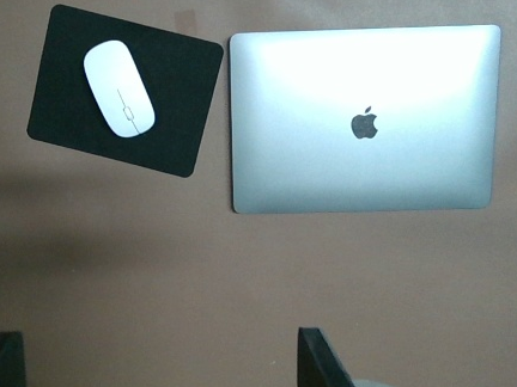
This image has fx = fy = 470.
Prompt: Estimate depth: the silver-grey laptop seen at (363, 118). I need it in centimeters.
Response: Around 53.4 cm.

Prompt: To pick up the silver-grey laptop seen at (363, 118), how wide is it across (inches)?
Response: Around 8.2 in.

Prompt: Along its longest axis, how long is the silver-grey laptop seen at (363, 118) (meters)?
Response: Around 0.302 m.

